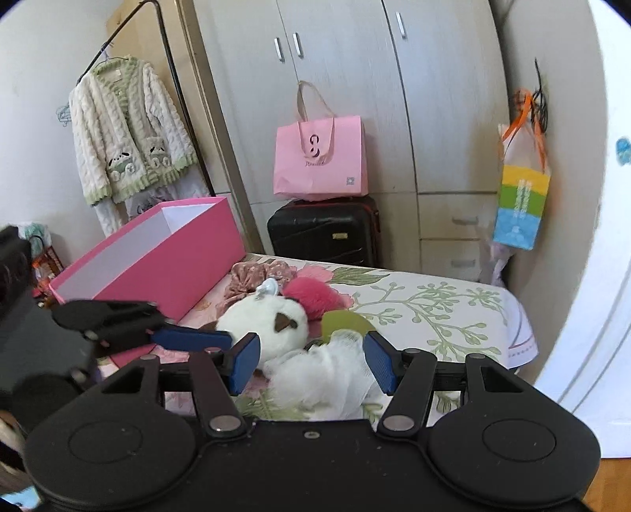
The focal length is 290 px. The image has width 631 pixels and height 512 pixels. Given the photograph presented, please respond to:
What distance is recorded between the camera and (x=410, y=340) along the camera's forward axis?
276 mm

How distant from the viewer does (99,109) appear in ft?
2.736

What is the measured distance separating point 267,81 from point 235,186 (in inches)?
23.49

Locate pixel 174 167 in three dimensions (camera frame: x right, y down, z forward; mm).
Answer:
(-621, -479, 1181)

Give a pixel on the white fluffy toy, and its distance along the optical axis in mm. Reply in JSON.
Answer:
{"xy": [327, 374], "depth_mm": 208}

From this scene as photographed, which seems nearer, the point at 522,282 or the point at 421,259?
the point at 522,282

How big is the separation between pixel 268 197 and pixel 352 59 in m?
0.647

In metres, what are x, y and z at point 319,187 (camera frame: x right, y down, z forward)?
(0.026, -0.272, 0.911)

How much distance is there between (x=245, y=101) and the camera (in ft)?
3.168

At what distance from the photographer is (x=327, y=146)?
87.3 cm

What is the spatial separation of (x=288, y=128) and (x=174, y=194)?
74.4cm

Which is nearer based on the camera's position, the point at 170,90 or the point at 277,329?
the point at 277,329

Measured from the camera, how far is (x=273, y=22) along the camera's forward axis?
0.742 meters

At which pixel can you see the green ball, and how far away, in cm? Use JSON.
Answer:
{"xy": [343, 321], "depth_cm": 26.5}

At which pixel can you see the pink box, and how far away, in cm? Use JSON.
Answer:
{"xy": [158, 259], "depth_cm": 34.0}

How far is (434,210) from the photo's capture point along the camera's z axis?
3.205 feet

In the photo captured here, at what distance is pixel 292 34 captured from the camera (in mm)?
757

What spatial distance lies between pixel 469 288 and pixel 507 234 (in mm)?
338

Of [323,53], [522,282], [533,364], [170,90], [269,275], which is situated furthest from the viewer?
[170,90]

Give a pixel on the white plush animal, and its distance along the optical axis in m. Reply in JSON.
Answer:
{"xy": [268, 327], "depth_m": 0.257}

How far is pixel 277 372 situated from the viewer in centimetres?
22.1
